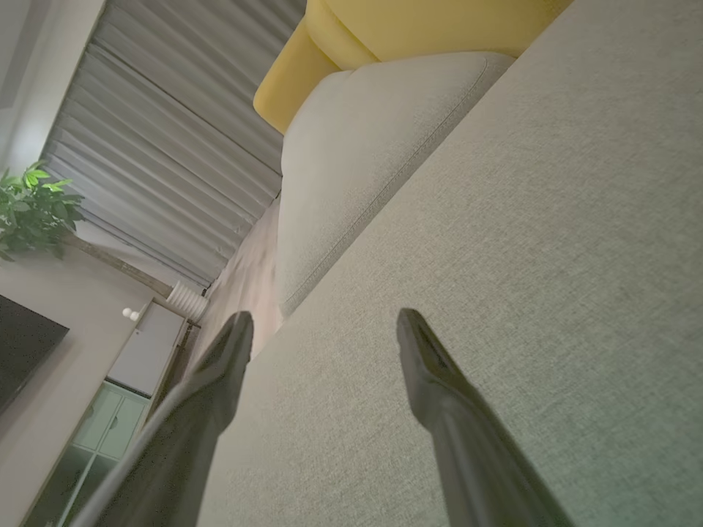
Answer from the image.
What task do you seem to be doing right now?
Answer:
Unclear; the gripper is open and empty
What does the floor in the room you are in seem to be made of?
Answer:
It seems to be made of light wood or a wood-look material.
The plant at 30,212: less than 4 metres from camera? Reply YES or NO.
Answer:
YES.
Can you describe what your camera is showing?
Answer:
A tilted view of a living room shows a light grey sofa with yellow upholstery at the top, grey curtains, a leafy plant and a low cabinet, with two gripper fingers in front.
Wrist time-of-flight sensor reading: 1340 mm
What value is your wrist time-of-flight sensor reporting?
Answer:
It is reporting 1340 mm.
